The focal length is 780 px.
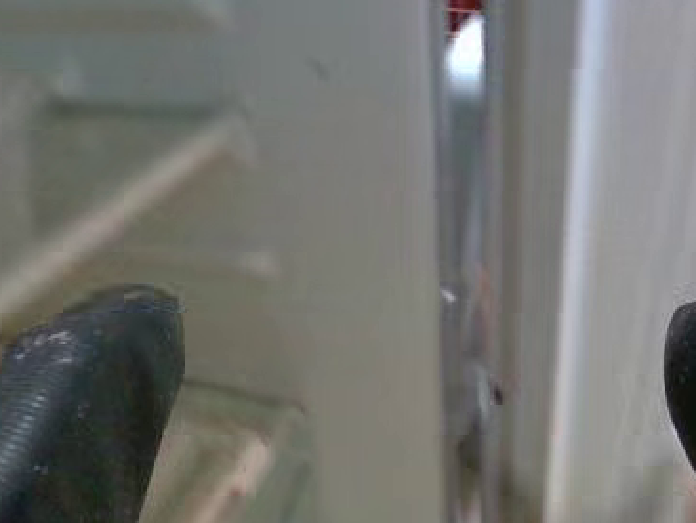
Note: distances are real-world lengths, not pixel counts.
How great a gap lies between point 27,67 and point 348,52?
16.3cm

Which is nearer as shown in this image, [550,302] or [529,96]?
[529,96]

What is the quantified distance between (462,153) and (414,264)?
0.061 metres

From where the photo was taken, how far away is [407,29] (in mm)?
312

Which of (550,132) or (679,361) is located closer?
(679,361)

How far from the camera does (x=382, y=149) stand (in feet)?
1.129

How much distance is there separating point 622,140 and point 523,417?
0.573ft

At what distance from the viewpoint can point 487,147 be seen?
0.331m

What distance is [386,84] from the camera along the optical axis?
327 mm

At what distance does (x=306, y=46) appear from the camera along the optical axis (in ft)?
1.078

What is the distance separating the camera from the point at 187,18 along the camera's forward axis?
33.8cm

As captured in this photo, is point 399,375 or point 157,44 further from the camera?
point 399,375

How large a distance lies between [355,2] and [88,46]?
0.132 meters

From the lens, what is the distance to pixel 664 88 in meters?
0.251

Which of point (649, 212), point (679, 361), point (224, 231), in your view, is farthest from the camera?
point (224, 231)

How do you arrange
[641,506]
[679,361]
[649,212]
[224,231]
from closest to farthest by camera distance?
[679,361], [649,212], [641,506], [224,231]

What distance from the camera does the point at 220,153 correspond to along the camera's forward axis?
37.1 centimetres

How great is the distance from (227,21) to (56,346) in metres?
0.283

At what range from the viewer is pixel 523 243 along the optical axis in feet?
1.131

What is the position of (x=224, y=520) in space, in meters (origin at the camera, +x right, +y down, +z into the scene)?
(-0.059, 0.124, 0.369)

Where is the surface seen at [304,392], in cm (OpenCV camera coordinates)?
(-2.5, 7.5, 44.0)

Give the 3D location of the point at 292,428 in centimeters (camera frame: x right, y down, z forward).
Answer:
(-3.1, 9.4, 43.5)

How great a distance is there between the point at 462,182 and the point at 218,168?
11.7cm
